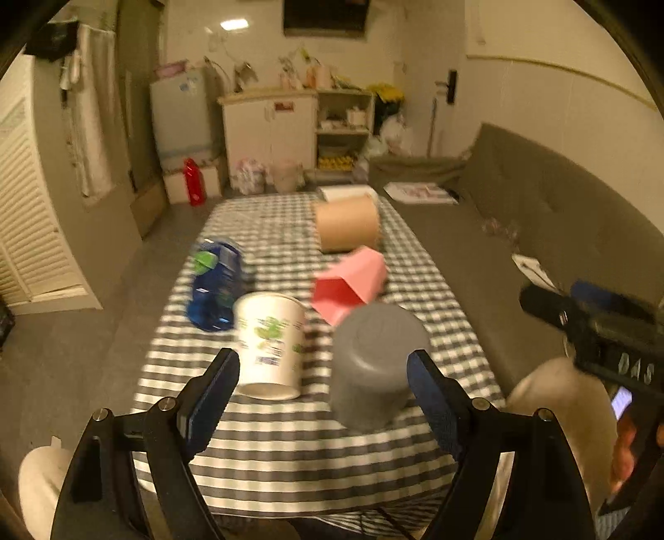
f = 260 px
- distance from the surface at 477,153 to the surface at 381,331 (cm)?
- Roughly 130.4 cm
- Is there a pink cup in this image? Yes or no?
- Yes
- Where in the image can you see the brown paper cup? Write "missing" for anything that's not in the picture.
- 348,224
- what is distance between the grey cup at 374,365 and the surface at 511,287
Report lengths in cm. Write "missing" for anything that's not in the picture.
- Roughly 75.7 cm
- Determine the distance from the surface at 264,240 to the surface at 374,234. Report lengths in cm.
- Roughly 18.3 cm
